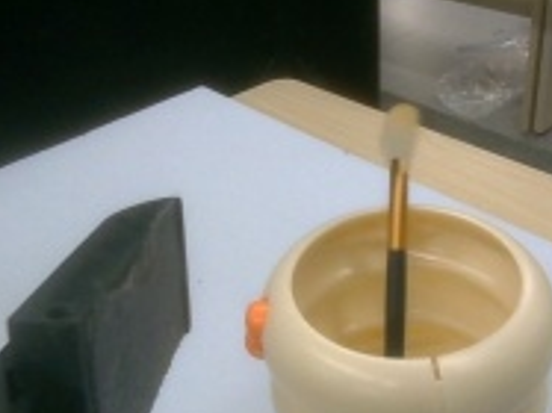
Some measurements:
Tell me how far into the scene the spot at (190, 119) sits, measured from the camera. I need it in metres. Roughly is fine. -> 0.55 metres
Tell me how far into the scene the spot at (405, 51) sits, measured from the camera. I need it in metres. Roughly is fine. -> 2.24 metres
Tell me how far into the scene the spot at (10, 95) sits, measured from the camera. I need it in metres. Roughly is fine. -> 0.68 metres
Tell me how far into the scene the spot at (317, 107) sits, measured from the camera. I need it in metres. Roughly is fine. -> 0.58 metres
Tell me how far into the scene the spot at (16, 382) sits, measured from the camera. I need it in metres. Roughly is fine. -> 0.07 metres
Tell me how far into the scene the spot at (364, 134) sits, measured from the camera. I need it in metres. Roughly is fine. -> 0.53 metres
